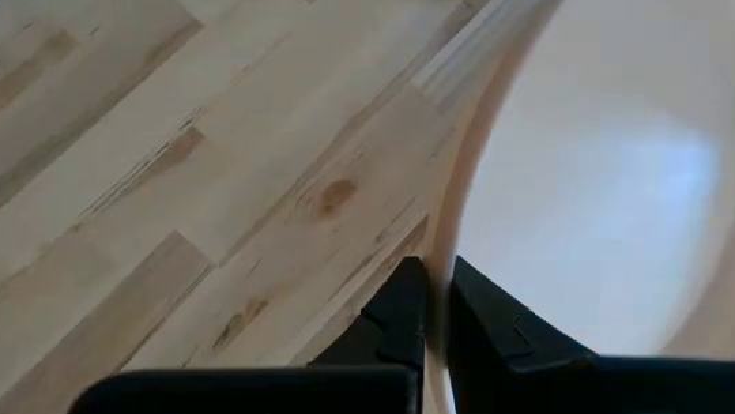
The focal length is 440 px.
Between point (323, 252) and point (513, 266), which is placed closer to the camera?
point (513, 266)

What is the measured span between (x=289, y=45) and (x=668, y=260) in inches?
11.33

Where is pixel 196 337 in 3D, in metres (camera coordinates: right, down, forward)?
(-0.128, 0.097, 0.338)

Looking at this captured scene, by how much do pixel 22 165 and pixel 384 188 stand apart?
25.4 centimetres

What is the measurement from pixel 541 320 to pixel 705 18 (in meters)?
0.129

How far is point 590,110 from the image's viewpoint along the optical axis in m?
0.127

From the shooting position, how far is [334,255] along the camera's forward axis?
355 mm

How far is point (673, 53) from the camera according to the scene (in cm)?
13.4

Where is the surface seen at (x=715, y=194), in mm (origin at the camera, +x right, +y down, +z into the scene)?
(137, -5, 165)

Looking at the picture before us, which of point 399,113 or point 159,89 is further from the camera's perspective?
point 399,113

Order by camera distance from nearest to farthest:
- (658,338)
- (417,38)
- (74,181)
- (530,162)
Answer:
(530,162)
(658,338)
(74,181)
(417,38)

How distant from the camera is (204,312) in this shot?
33.8cm

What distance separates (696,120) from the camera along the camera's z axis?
0.150 meters

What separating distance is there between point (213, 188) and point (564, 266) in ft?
0.875

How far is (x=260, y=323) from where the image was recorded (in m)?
0.346

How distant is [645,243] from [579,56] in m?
0.079

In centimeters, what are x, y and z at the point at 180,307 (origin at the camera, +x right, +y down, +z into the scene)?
(-13.8, 7.4, 33.4)

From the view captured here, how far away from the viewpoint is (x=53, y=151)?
31.1 centimetres

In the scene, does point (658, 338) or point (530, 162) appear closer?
point (530, 162)

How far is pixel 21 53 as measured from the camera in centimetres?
30.4

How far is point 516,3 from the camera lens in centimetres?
37.5

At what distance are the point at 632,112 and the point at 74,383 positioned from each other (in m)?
0.380

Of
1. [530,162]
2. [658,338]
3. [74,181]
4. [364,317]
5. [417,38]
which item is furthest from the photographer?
[417,38]
